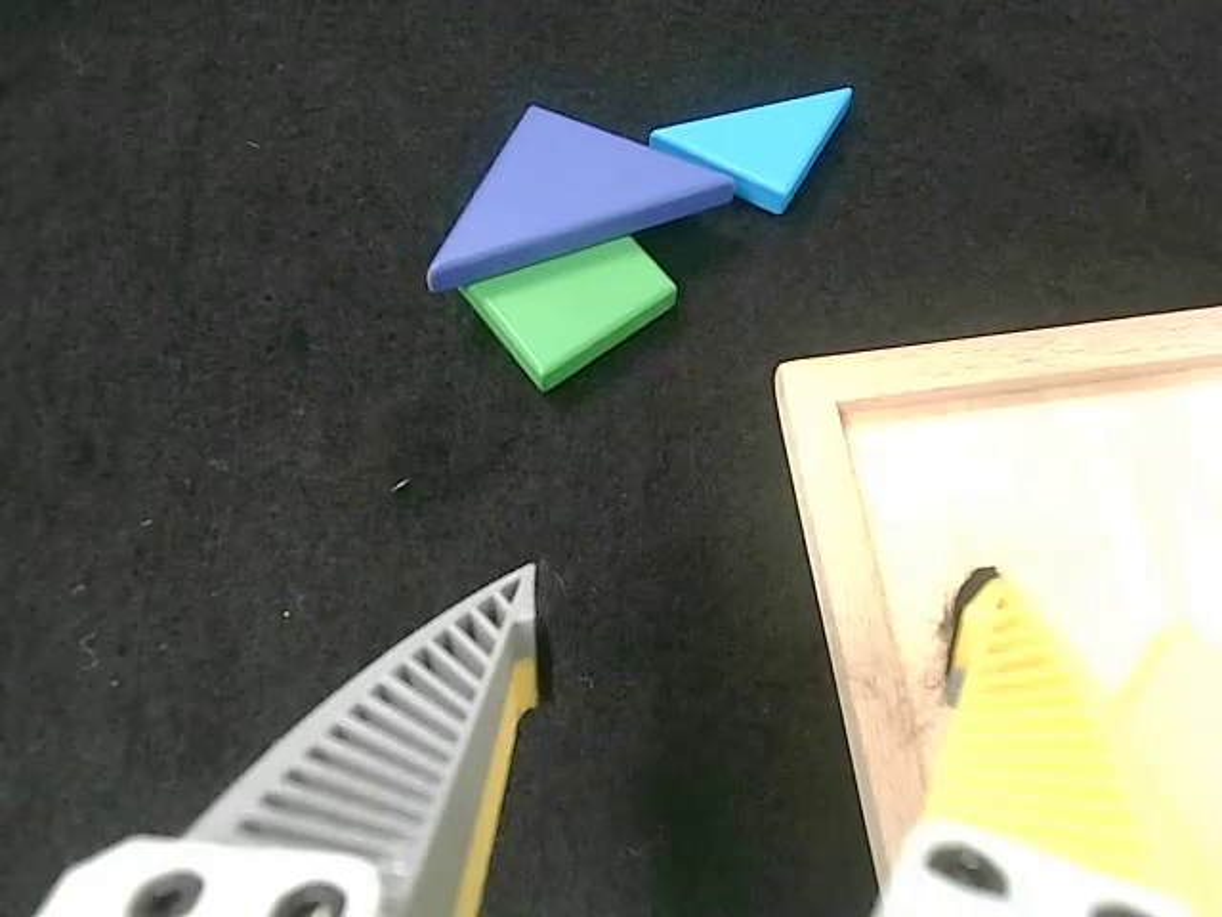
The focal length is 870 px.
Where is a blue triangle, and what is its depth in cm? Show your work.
Position in the image: (762, 144)
Edge pixels: (749, 110), (772, 212)
Size in the image = √((772 − 749)² + (212 − 110)²) = 105 px
Physical size ≈ 2.4 cm
Depth = focal length × physical size ÷ size in the image = 870 × 2.4 ÷ 105 = 19.9 cm
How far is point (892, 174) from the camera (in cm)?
19.5
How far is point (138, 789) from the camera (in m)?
0.155
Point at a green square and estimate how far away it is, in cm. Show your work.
Position in the image: (573, 310)
Edge pixels: (502, 343), (642, 248)
Size in the image = √((642 − 502)² + (343 − 248)²) = 169 px
Physical size ≈ 3.5 cm
Depth = focal length × physical size ÷ size in the image = 870 × 3.5 ÷ 169 = 18.0 cm
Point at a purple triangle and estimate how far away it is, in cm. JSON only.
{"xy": [573, 191], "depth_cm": 17.5}
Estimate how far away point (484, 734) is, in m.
0.098
